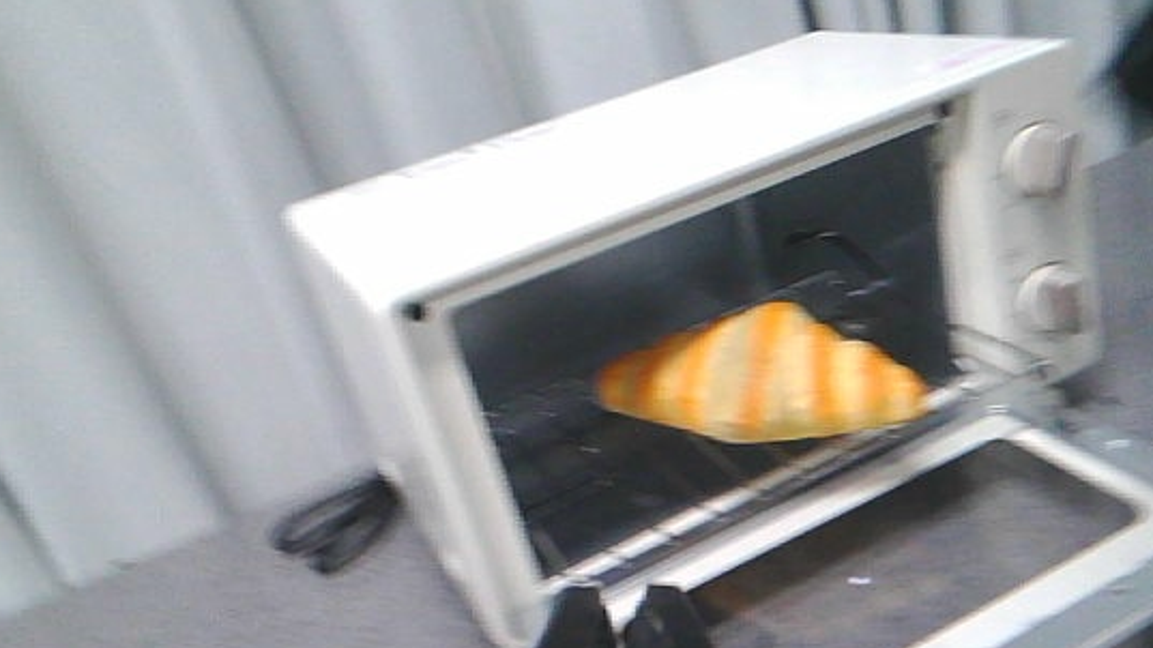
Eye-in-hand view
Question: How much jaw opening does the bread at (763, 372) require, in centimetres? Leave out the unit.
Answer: 6.5

